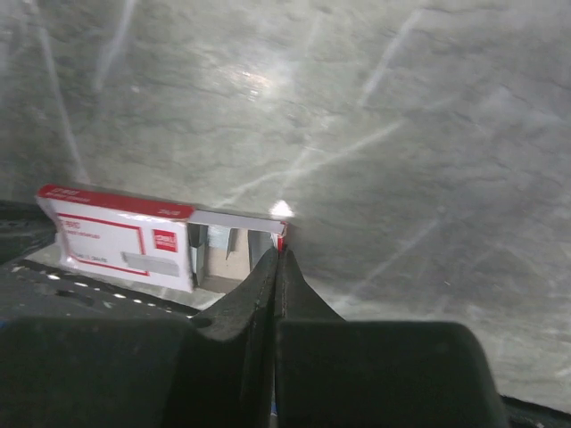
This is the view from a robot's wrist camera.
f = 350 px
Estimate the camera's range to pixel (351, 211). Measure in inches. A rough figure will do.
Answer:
5 in
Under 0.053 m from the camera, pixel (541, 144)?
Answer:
no
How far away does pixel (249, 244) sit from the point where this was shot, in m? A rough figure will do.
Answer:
0.15 m
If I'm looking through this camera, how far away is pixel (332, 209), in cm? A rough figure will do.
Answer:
13 cm
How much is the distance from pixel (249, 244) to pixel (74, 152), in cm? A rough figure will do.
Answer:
8 cm
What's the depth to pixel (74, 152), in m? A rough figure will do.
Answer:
0.14 m
